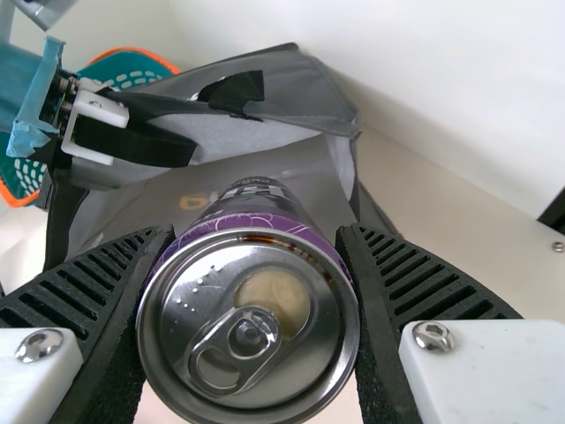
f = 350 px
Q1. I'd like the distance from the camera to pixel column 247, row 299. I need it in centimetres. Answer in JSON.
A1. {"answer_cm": 8.5}

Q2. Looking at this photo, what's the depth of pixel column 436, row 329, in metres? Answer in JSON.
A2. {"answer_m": 0.065}

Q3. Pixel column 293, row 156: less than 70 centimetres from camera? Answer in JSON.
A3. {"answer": true}

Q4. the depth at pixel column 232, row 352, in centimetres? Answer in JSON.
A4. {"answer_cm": 8.2}

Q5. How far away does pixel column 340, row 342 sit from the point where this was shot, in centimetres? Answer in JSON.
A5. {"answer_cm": 8.6}

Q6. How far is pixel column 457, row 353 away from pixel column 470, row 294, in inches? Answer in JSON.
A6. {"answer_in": 1.0}

